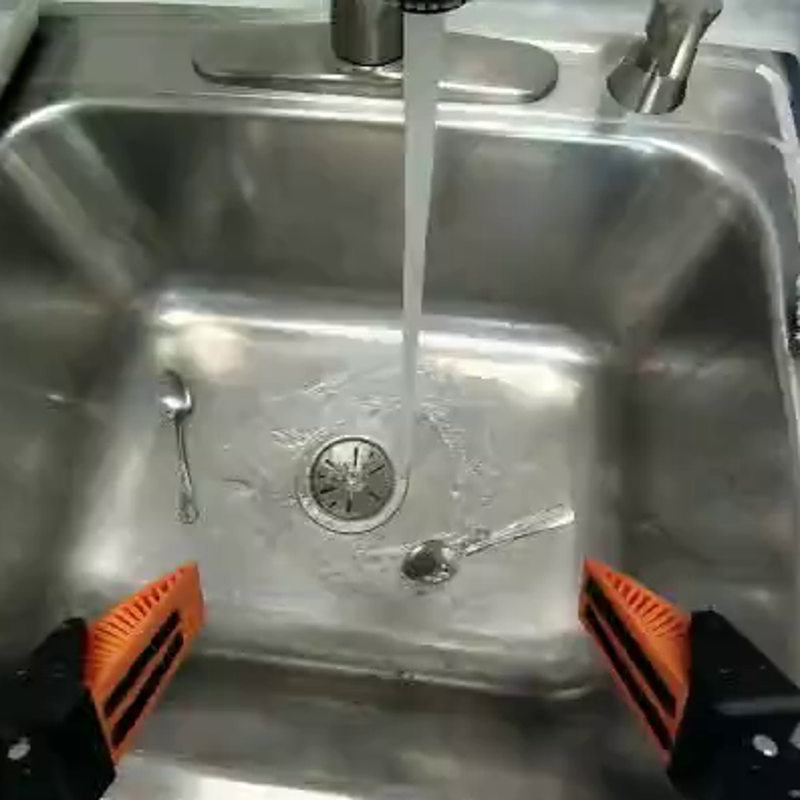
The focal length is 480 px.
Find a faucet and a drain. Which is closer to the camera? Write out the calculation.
Faucet: pixel (647, 81), depth ≈ 31.8 cm
Drain: pixel (349, 492), depth ≈ 48.7 cm
Compare the depths: 31.8 < 48.7
Closer to the camera: faucet
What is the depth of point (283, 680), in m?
0.429
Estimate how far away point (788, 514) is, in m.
0.259
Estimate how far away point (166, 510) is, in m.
0.478
